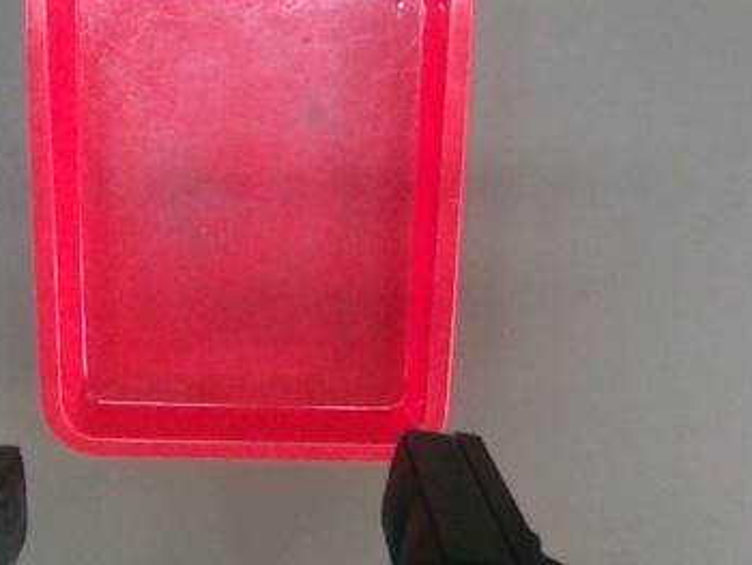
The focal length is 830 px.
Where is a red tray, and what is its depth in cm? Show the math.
Pixel: (248, 95)
Opposite edges: (32, 192), (459, 198)
Apparent span = √((459 − 32)² + (198 − 192)²) = 427 px
Physical span ≈ 26.4 cm
Depth = focal length × physical span ÷ apparent span = 830 × 26.4 ÷ 427 = 51.3 cm
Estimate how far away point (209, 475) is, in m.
0.581
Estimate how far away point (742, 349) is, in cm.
55.6
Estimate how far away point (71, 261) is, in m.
0.541
